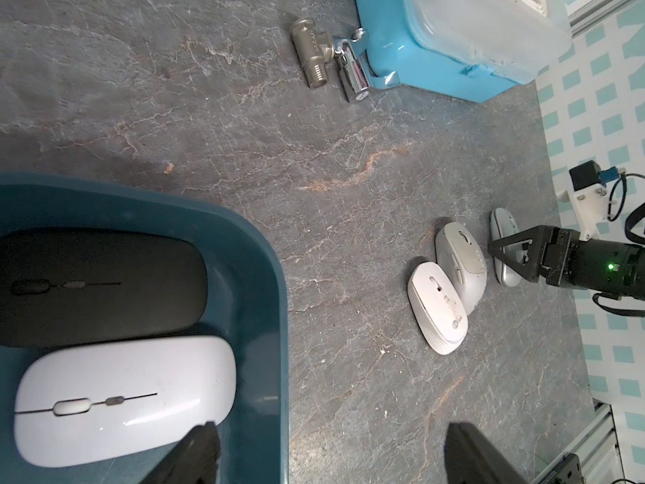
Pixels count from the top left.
Question: Is the gap between the fingertips and the black mouse at (87,286) smaller than 9.9 centimetres? Reply YES or NO.
Answer: NO.

Question: How far in front of the tool tip does the white mouse at (122,393) sit along the approach axis, ignoring sideways offset, in cm? Digits only.
Answer: 6.4

Question: How big is the sideways gap from the hand to the white mouse at (122,393), and which way, in cm?
Answer: 11.1 to the left

